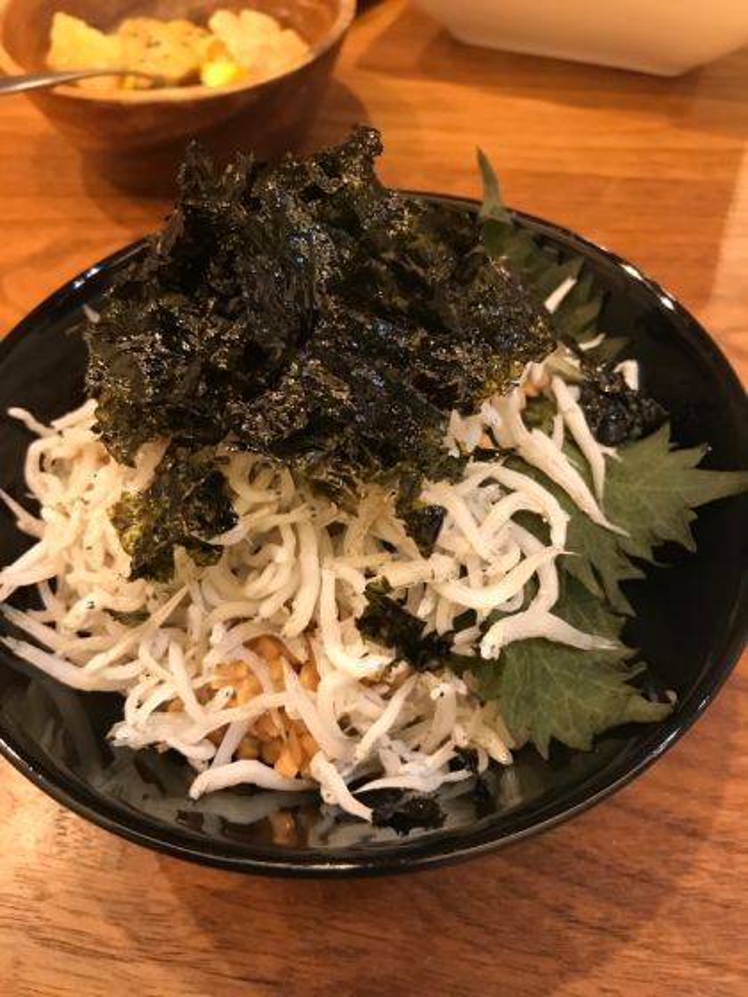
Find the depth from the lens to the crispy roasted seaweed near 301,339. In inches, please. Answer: 12.2 inches
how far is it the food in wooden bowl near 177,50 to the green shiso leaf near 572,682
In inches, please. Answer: 10.4 inches
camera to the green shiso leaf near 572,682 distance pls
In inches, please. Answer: 12.5 inches
